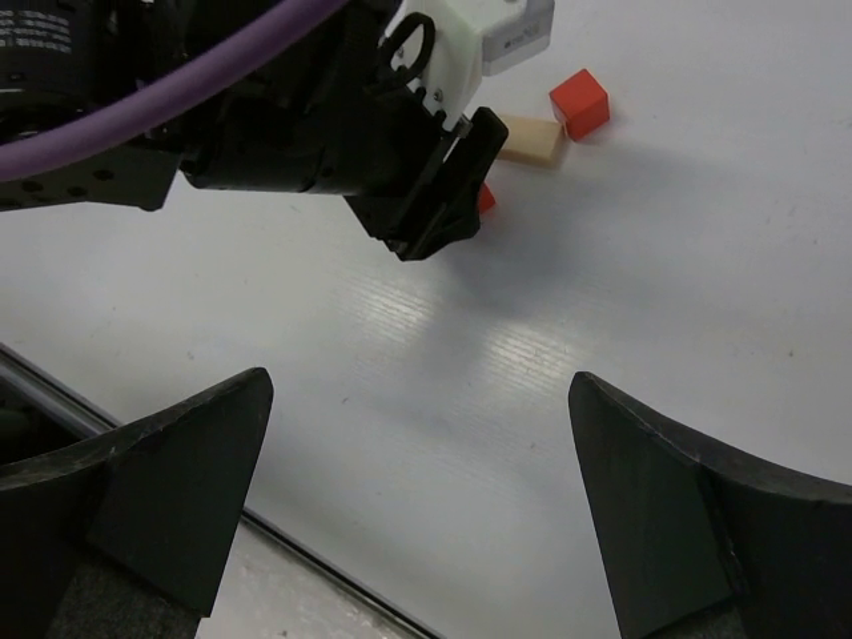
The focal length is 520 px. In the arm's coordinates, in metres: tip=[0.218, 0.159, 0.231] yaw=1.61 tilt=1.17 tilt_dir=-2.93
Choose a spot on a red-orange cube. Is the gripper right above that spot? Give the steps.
Red-orange cube: at (581, 100)
Spot straight below the gripper: (551, 425)
Offset right in the image ~ 0.037 m
Offset up in the image ~ 0.211 m
Image right, in the arm's axes = (cos(yaw), sin(yaw)) = (cos(1.61), sin(1.61)) = (-0.039, 0.999)
Image up, in the arm's axes = (-sin(yaw), cos(yaw)) = (-0.999, -0.039)
Move = offset right * image right + offset up * image up = 0.037 * (-0.039, 0.999) + 0.211 * (-0.999, -0.039) = (-0.212, 0.029) m
New position = tip + move = (0.218, 0.159) + (-0.212, 0.029) = (0.006, 0.188) m
Length of the move = sqrt((-0.212)**2 + 0.029**2) = 0.214 m
Lined up (within 0.02 m)? 0.214 >= 0.02, so no
